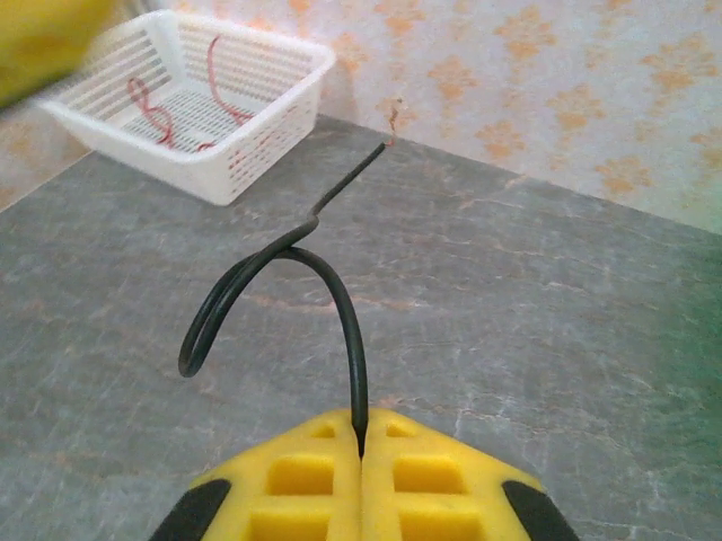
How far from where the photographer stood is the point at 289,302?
17.43 inches

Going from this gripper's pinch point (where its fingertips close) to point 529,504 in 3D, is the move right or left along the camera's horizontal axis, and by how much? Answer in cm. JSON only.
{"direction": "right", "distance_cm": 2.2}

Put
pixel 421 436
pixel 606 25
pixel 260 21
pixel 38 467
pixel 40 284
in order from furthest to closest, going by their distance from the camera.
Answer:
pixel 260 21, pixel 40 284, pixel 606 25, pixel 38 467, pixel 421 436

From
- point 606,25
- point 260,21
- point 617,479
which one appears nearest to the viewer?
point 617,479

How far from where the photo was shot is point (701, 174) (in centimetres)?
44.7

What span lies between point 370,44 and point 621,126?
30.2 cm

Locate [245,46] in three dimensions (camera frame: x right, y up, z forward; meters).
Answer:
(-0.171, 0.313, 0.622)

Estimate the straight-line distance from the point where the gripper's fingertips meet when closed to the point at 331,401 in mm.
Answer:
296

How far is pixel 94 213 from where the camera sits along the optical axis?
539 mm

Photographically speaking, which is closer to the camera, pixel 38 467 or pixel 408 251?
pixel 38 467

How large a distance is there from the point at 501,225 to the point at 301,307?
0.24 m

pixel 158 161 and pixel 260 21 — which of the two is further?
pixel 260 21

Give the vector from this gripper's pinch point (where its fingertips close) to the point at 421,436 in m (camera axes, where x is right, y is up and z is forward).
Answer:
(0.010, 0.005, -0.015)

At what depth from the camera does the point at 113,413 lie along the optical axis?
0.38 meters

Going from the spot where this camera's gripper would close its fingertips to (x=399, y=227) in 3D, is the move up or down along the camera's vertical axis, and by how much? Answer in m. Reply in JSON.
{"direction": "up", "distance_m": 0.080}

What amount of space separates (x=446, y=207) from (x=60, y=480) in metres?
0.45

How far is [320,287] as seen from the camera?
1.485ft

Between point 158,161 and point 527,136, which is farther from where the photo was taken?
point 527,136

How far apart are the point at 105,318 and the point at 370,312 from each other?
26.7 centimetres

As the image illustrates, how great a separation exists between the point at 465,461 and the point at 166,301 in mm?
440

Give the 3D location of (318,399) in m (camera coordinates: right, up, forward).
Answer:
(-0.040, -0.114, 0.379)

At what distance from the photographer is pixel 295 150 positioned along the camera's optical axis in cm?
60.1

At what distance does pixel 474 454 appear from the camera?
0.07 meters

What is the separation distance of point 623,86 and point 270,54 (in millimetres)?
440

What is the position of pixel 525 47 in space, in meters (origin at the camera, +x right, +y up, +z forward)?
(0.165, 0.226, 0.452)

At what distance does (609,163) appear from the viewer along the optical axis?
1.603 feet

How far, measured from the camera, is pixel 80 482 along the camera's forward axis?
1.127 feet
